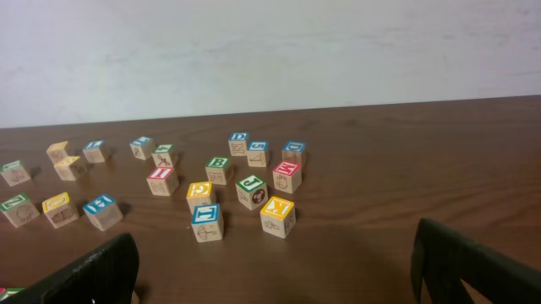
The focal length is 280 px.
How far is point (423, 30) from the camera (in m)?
0.52
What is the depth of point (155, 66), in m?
0.60
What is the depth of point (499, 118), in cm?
48.8
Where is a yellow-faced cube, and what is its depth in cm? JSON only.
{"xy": [61, 211], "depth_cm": 35.9}
